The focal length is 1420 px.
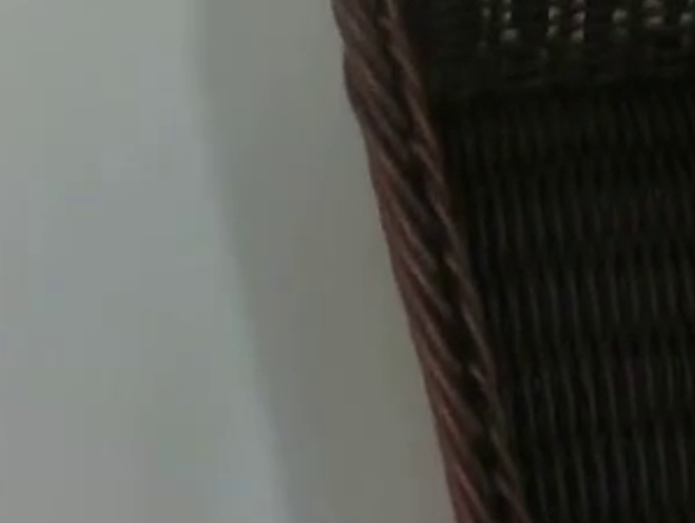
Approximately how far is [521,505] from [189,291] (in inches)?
4.41

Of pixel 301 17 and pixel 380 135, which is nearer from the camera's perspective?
pixel 380 135

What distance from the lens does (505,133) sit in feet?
1.284

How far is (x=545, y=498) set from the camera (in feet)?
1.147

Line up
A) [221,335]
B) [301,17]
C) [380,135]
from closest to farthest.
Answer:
[380,135] → [221,335] → [301,17]

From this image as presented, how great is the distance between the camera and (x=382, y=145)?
12.40 inches

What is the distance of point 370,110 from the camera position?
31.9 cm

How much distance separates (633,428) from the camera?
36.3 cm

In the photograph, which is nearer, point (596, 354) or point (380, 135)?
point (380, 135)

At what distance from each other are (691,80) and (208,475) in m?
0.182

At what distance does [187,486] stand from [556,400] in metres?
0.096

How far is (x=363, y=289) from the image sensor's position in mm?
370

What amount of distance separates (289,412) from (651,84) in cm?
14.5

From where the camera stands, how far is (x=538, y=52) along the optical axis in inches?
15.61

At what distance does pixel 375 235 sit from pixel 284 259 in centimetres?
2.6

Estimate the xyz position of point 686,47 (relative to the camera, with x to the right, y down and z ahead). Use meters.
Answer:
(0.097, -0.061, 0.410)

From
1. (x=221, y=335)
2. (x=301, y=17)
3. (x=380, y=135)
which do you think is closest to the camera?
(x=380, y=135)

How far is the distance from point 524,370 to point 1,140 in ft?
0.471

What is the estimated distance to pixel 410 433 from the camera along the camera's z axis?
356mm

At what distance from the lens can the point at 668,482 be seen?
1.177 feet

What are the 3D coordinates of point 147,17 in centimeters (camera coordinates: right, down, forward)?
(-5.3, -6.5, 38.8)

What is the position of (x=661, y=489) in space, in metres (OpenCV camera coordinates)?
(0.080, 0.058, 0.357)
